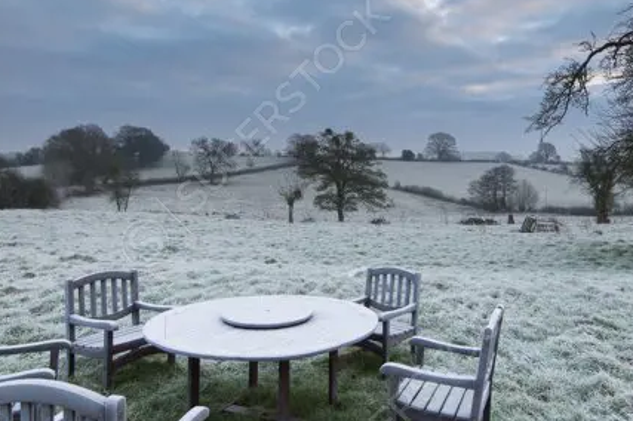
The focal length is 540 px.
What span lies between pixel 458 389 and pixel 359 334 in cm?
89

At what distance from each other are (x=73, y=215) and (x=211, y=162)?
13.3 metres

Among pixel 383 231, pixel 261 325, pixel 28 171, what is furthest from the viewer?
pixel 28 171

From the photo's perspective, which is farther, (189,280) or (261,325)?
(189,280)

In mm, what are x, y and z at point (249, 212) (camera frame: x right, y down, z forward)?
(-3237, 14, 29867)

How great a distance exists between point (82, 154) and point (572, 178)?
26.5 metres

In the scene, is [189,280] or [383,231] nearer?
[189,280]

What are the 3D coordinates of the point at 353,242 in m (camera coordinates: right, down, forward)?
(1.38, 0.98, 17.43)

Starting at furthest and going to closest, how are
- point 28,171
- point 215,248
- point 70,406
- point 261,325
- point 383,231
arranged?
point 28,171 > point 383,231 > point 215,248 > point 261,325 > point 70,406

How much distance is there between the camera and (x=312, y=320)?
192 inches

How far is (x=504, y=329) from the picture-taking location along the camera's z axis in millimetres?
6973

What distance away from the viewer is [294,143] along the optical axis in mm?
31855

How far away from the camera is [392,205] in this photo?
3223 cm

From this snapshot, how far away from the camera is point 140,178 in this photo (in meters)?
33.3

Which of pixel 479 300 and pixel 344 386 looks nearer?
pixel 344 386

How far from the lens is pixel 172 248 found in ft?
49.7

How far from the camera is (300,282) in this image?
10.2 metres

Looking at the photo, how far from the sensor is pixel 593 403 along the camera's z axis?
15.6 ft

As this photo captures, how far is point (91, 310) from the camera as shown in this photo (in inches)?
242

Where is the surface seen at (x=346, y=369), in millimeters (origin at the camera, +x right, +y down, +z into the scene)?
(385, 1671, 5859)

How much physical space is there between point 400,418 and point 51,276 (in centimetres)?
800

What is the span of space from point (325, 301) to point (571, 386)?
102 inches

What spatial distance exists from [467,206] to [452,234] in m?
14.4
